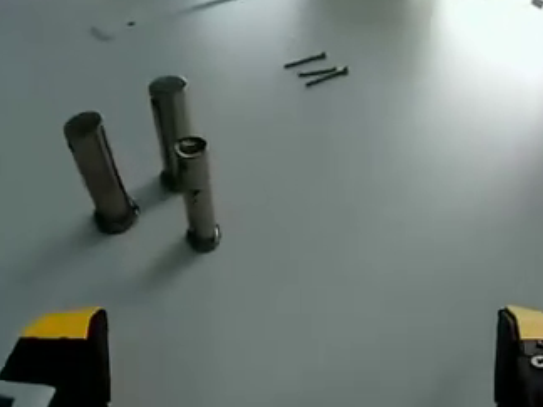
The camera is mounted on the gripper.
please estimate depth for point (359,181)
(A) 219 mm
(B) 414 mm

(A)

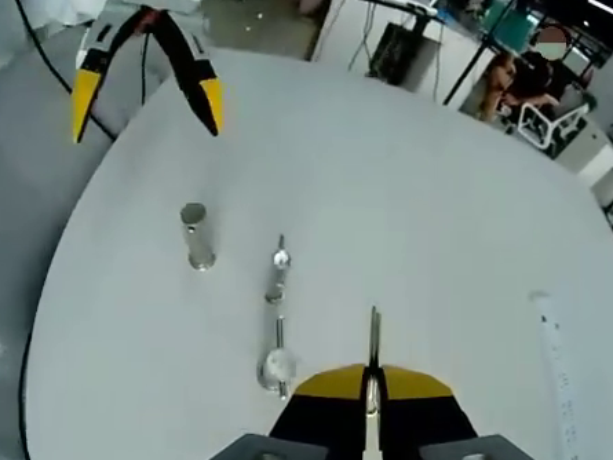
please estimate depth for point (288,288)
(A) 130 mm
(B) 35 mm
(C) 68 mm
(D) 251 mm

(D)

